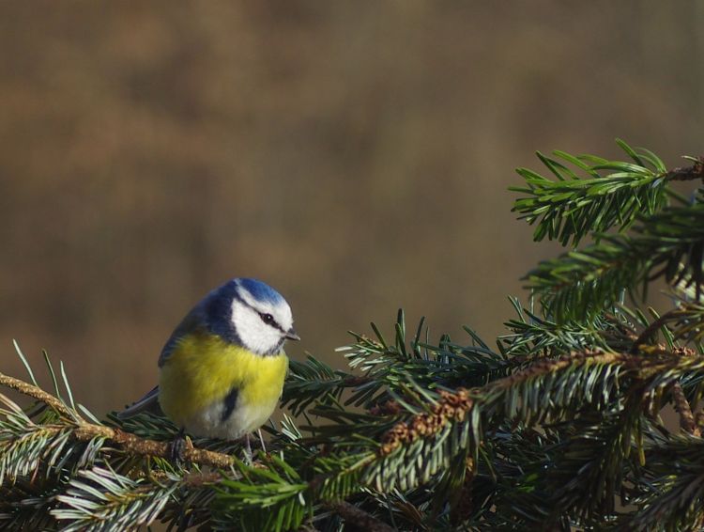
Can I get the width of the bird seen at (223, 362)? 5.4 centimeters
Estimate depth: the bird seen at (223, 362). 52.6 centimeters
